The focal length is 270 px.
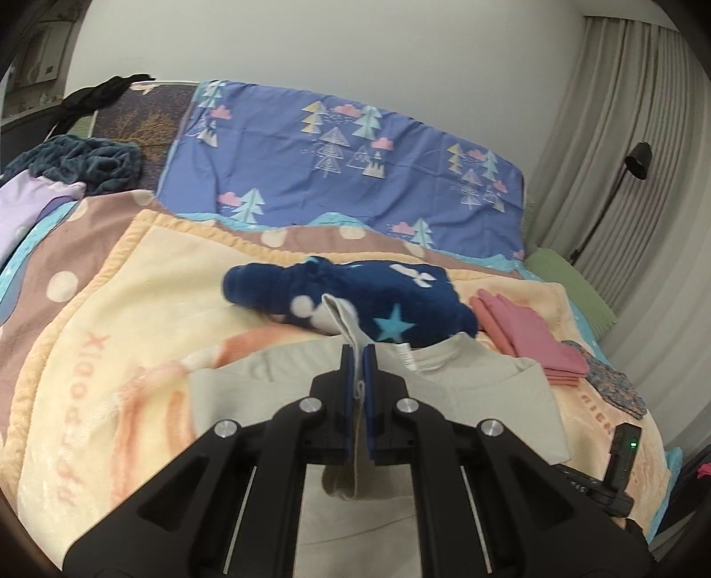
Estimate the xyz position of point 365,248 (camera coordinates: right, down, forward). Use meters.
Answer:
(0.021, -0.085, 0.655)

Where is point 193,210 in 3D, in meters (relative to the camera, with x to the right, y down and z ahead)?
(-0.473, -0.211, 0.668)

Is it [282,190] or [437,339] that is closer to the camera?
[437,339]

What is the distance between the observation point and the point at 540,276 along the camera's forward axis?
1037mm

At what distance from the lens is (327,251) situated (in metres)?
0.63

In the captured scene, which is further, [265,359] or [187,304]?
[187,304]

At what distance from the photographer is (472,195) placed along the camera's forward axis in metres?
1.02

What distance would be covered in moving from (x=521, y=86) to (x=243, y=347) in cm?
165.8

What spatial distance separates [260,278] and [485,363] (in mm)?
354

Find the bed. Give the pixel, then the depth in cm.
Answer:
(147, 285), 33.4 cm

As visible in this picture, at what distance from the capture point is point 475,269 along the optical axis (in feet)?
2.60

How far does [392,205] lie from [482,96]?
80.1 cm

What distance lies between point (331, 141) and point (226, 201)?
0.40 metres

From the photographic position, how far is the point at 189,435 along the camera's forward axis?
7.34 inches

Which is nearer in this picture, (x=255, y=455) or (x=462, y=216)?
(x=255, y=455)

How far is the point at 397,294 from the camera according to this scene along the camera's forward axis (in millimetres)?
363

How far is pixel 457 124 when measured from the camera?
3.472 feet

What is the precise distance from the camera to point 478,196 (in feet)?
3.38
